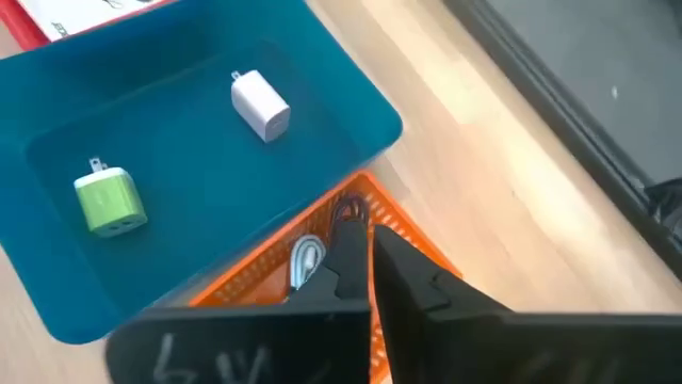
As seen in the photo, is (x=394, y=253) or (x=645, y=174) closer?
(x=394, y=253)

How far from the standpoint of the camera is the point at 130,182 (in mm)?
255

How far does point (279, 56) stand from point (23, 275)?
26.1 centimetres

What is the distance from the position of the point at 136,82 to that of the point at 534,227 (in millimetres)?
392

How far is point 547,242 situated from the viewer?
13.38 inches

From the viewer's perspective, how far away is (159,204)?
0.27 m

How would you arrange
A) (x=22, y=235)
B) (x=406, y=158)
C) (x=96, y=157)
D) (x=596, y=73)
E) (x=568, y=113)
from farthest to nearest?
(x=596, y=73) → (x=568, y=113) → (x=406, y=158) → (x=96, y=157) → (x=22, y=235)

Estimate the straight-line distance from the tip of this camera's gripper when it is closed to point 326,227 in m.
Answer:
0.15

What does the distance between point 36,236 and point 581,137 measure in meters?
0.49

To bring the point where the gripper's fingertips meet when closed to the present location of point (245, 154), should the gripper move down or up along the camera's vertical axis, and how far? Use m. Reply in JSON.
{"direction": "up", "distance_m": 0.051}

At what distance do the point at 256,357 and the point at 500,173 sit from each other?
363 mm

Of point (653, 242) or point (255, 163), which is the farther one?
point (653, 242)

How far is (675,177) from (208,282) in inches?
20.62

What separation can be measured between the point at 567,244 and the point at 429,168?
16.0cm

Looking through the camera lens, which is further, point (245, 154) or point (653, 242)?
point (653, 242)

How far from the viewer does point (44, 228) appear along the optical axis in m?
0.23

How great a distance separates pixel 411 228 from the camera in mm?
256

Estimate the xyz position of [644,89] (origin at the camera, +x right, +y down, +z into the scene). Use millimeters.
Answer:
(404, -135, 456)

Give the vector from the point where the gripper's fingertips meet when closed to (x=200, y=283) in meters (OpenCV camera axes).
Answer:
(-0.115, 0.051, 0.151)

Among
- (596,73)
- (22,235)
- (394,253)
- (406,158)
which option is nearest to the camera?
(394,253)

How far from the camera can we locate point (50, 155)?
0.27 meters

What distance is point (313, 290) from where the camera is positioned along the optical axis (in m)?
0.07

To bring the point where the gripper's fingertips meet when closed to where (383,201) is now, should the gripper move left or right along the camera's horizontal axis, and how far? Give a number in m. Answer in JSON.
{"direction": "right", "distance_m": 0.022}

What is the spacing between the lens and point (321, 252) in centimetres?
25.3

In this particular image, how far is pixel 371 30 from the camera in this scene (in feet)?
1.23

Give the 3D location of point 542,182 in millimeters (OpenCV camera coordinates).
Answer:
(214, -8, 362)

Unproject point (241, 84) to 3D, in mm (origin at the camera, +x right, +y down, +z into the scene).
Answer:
(-78, -84, 273)
